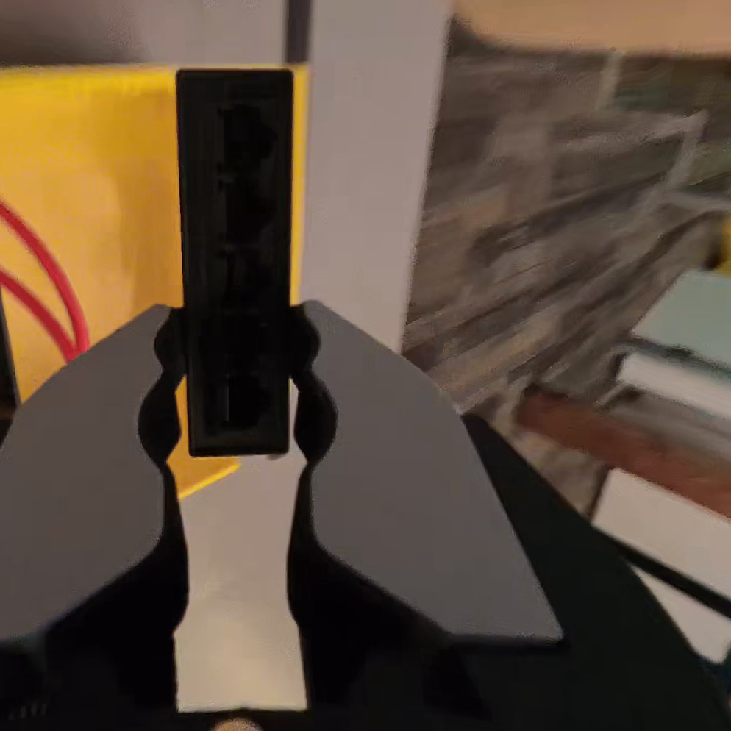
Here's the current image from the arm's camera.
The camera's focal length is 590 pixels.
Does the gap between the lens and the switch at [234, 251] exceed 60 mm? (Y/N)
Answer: Y
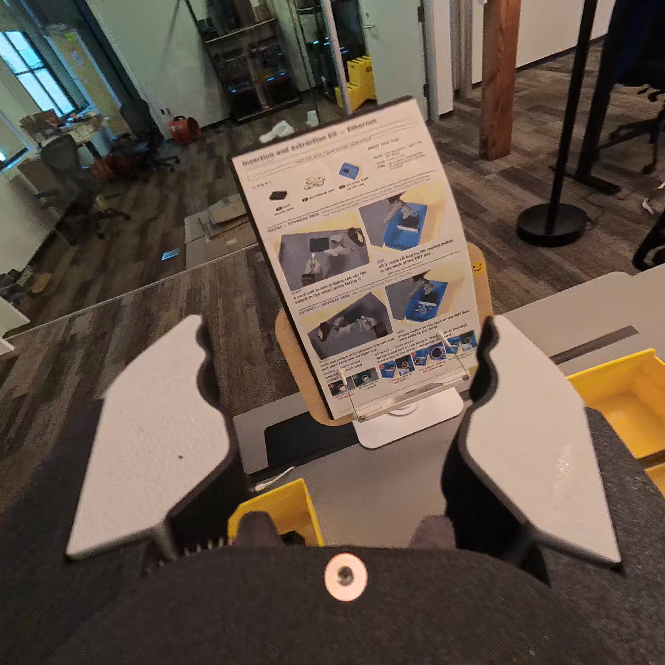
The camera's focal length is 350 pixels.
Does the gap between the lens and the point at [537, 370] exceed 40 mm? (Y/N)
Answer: Y
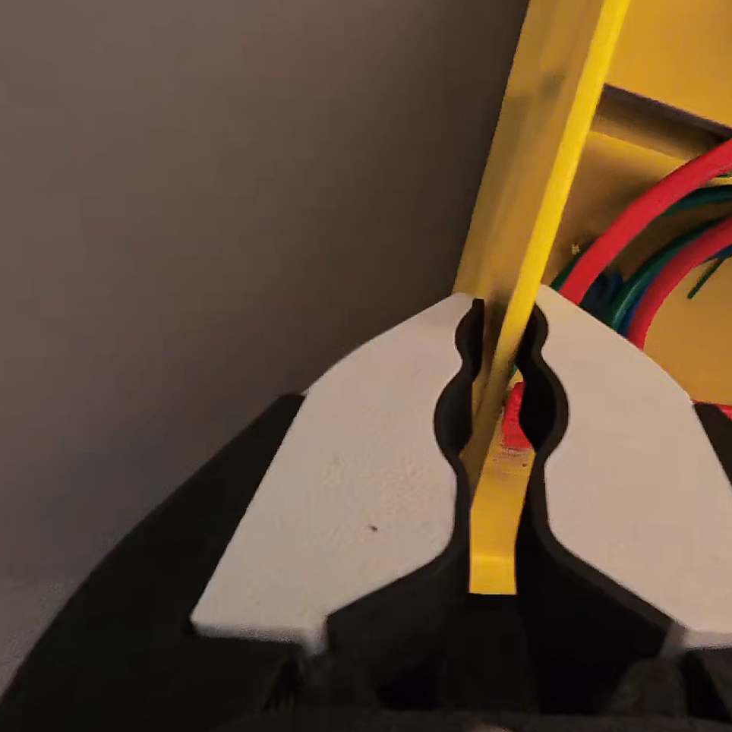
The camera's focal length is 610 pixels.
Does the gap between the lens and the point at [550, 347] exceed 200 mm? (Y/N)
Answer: N
